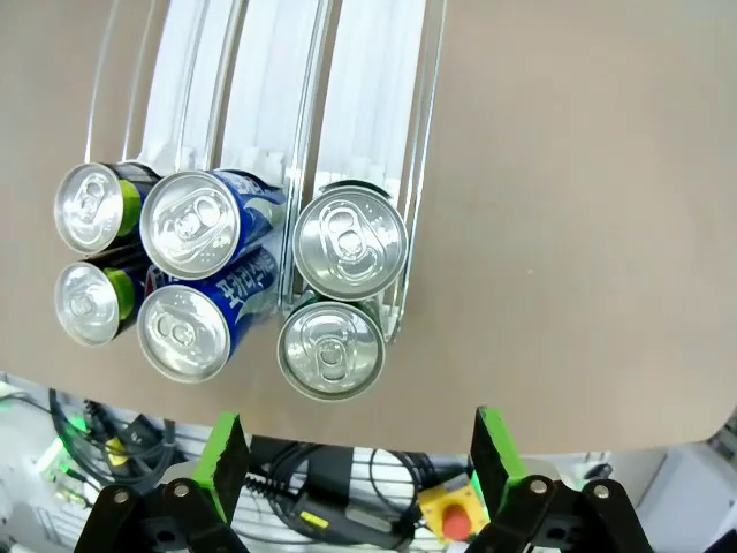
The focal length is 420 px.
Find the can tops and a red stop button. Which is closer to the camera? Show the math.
Can tops: pixel (348, 242), depth ~ 18.4 cm
Red stop button: pixel (457, 522), depth ~ 45.3 cm
Depths: 18.4 < 45.3
Closer: can tops
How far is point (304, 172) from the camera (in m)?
0.305
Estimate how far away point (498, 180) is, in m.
0.317
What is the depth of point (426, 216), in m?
0.322
